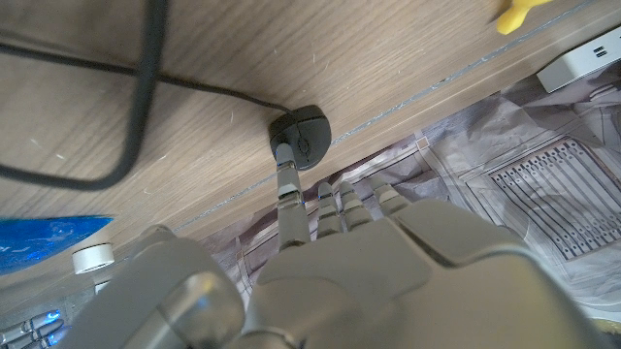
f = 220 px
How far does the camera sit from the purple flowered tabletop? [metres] I'd need a view that shows the purple flowered tabletop, and this one doesn't.
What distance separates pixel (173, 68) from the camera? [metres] 0.102 m or so.
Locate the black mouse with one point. (302, 138)
